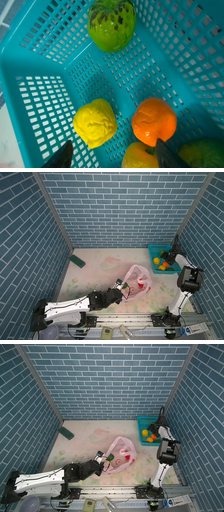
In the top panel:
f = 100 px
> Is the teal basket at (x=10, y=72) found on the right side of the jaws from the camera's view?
No.
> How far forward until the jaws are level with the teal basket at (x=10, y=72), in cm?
9.6
